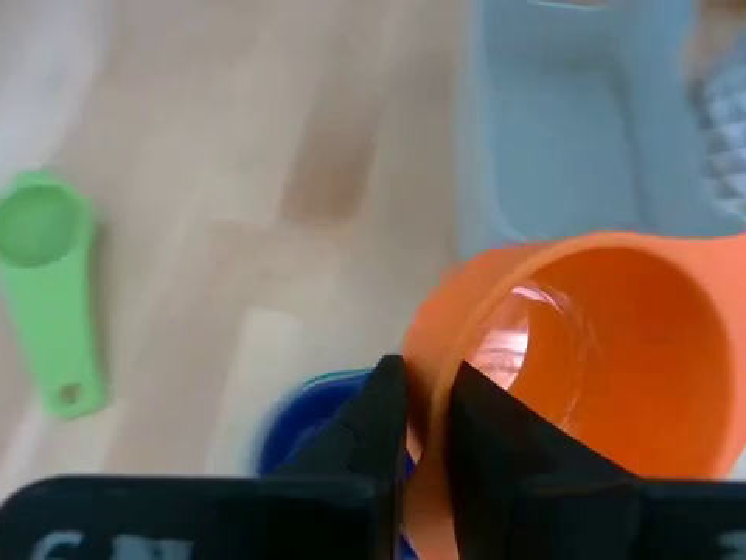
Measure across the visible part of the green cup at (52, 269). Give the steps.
Physical span ≈ 13.2 cm
Opposite edges: (15, 177), (105, 401)
Span in pixels = √((105 − 15)² + (401 − 177)²) = 241 px
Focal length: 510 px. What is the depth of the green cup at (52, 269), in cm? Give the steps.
Distance from the camera = focal length × physical span / span in pixels = 510 × 13.2 / 241 = 27.9 cm
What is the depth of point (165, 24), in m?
0.35
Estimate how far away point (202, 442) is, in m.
0.25
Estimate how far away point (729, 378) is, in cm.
10.8
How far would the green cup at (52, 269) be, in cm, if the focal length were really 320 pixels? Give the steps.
Distance from the camera = focal length × physical span / span in pixels = 320 × 13.2 / 241 = 17.5 cm
